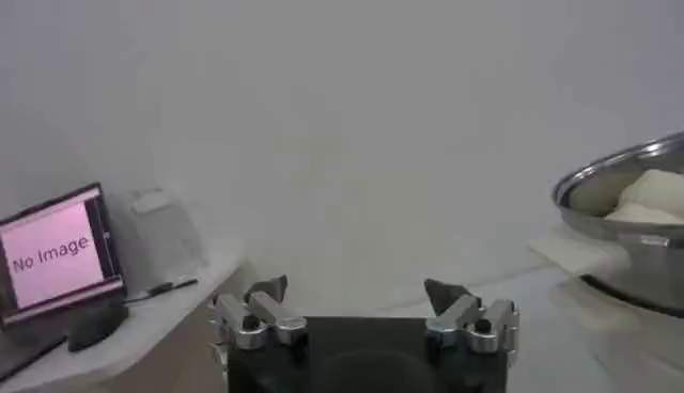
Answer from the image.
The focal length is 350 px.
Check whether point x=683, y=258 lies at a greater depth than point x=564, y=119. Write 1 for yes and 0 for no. 0
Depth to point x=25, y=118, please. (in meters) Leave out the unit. 0.780
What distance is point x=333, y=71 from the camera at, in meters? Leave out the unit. 0.656
